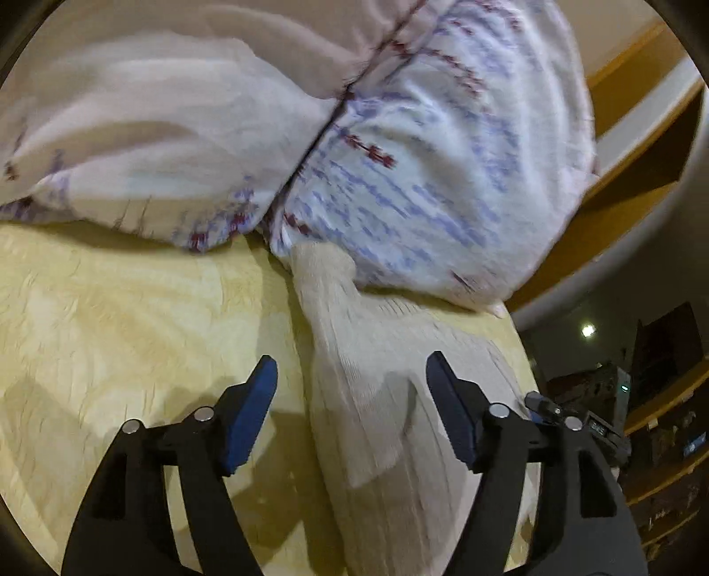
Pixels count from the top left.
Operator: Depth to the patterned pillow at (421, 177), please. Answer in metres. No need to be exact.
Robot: 0.16 metres
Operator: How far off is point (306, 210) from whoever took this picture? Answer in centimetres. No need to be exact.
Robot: 17 centimetres
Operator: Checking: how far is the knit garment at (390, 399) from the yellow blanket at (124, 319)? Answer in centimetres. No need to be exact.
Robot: 15 centimetres
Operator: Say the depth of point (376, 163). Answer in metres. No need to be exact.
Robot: 0.15 metres
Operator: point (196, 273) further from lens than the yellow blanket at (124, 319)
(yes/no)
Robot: Yes
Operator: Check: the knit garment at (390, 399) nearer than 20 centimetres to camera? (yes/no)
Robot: Yes
